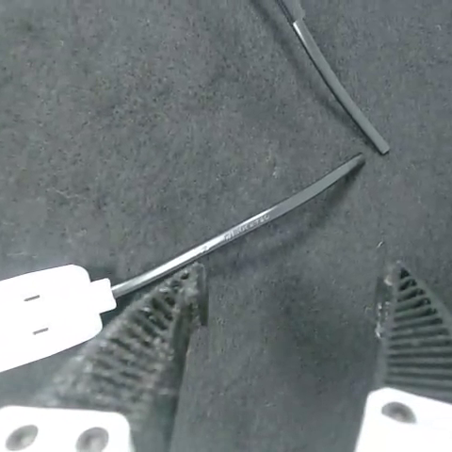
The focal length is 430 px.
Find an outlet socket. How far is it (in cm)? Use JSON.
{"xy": [22, 321], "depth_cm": 14.7}
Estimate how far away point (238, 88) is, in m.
0.194
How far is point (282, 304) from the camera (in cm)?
17.9
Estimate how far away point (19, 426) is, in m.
0.074
